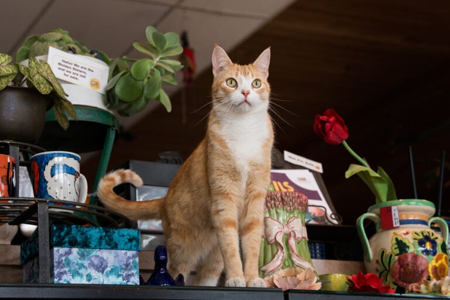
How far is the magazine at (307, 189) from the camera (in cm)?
156.0
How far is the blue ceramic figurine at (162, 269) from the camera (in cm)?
101.9
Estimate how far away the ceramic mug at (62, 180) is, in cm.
108.9
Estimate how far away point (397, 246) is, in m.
1.30
